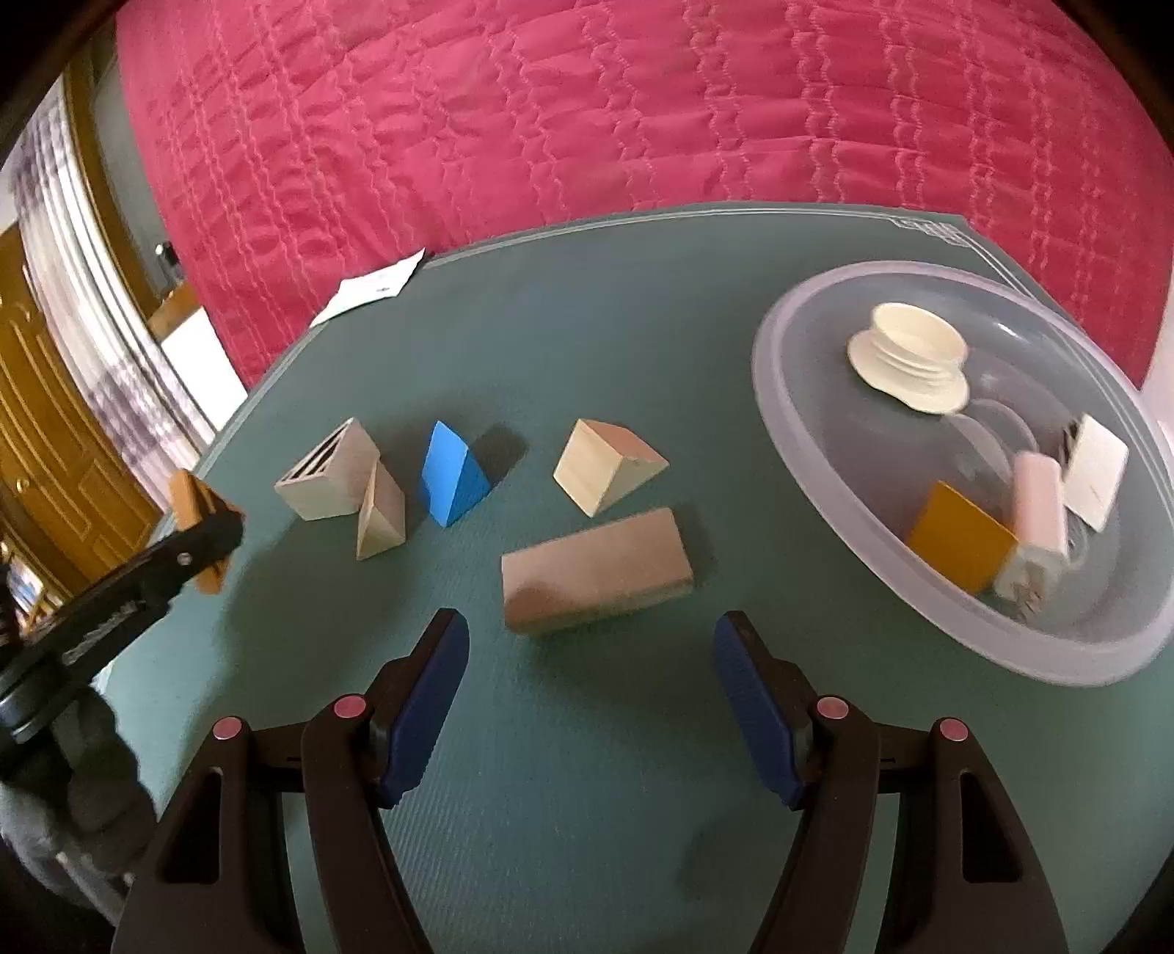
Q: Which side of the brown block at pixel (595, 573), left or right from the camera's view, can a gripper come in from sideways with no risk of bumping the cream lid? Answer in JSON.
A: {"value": "left"}
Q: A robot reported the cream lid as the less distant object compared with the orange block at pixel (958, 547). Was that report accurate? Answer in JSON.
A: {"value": "no"}
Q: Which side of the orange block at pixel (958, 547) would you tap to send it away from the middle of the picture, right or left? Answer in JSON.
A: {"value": "left"}
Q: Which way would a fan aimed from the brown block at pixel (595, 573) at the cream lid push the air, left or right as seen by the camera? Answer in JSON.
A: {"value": "right"}
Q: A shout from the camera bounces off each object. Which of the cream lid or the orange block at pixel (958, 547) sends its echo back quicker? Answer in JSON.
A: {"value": "the orange block"}
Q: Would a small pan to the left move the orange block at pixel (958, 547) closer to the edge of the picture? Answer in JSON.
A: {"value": "yes"}
